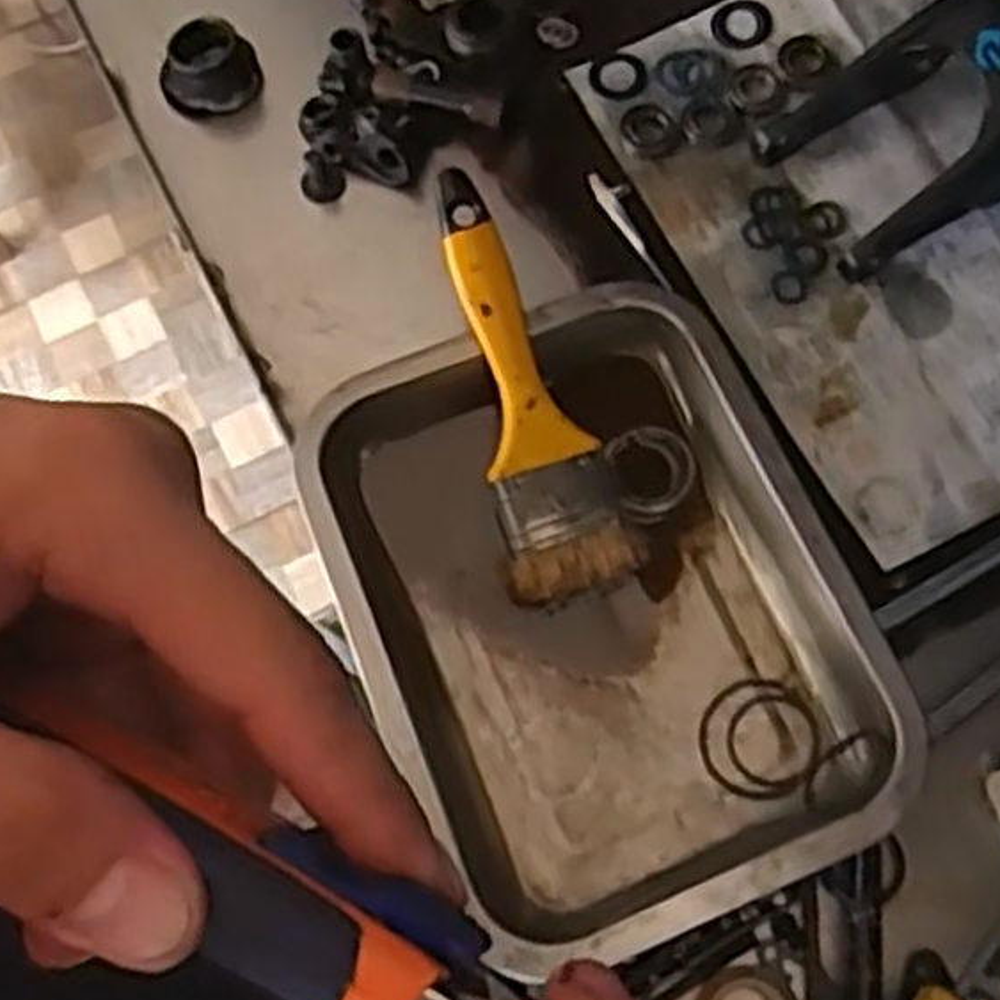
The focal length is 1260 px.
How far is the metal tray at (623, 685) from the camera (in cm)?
51.0
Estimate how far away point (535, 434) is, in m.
0.531
